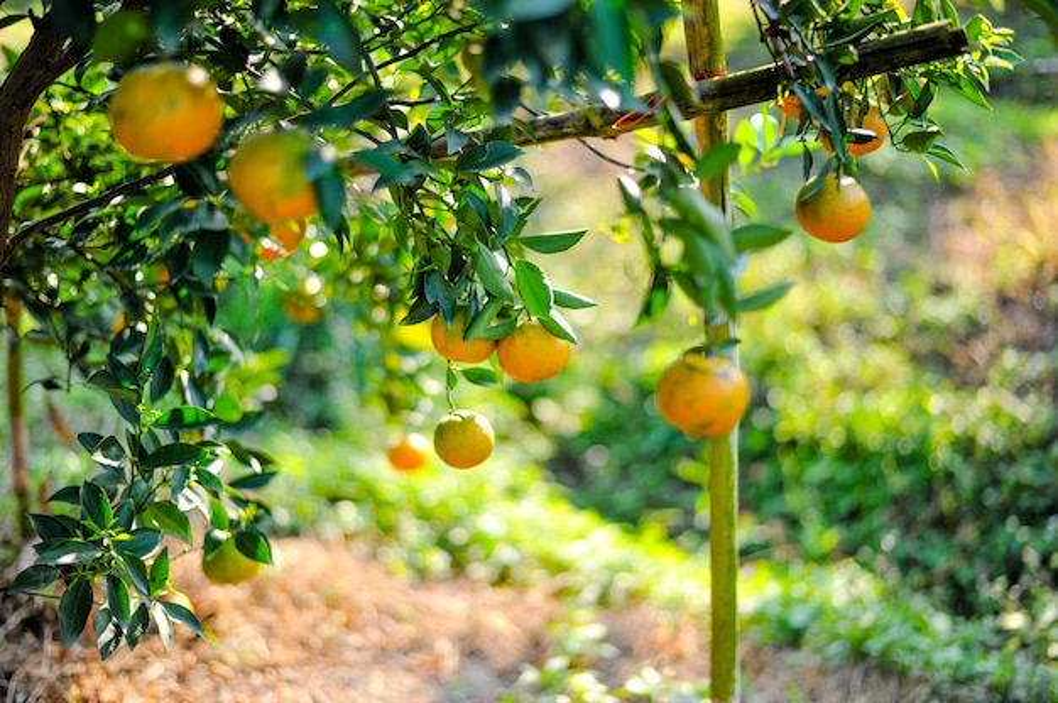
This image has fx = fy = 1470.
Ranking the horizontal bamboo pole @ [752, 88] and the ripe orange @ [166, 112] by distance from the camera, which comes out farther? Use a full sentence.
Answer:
Given the horizontal bamboo pole @ [752, 88] and the ripe orange @ [166, 112], the farther one from the lens is the horizontal bamboo pole.
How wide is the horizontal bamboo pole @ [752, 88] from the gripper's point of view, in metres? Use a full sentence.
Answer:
The horizontal bamboo pole @ [752, 88] is roughly 0.025 metres across.
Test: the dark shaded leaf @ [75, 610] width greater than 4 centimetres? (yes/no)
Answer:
no
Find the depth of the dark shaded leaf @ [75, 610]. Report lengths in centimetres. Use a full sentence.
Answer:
The camera is separated from the dark shaded leaf @ [75, 610] by 116.0 centimetres.
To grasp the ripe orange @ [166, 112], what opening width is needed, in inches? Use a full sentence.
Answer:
The width of the ripe orange @ [166, 112] is 2.8 inches.
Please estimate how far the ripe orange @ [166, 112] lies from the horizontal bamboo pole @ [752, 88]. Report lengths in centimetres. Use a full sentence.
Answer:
Taking depth into account, the ripe orange @ [166, 112] and the horizontal bamboo pole @ [752, 88] are 48.8 centimetres apart.
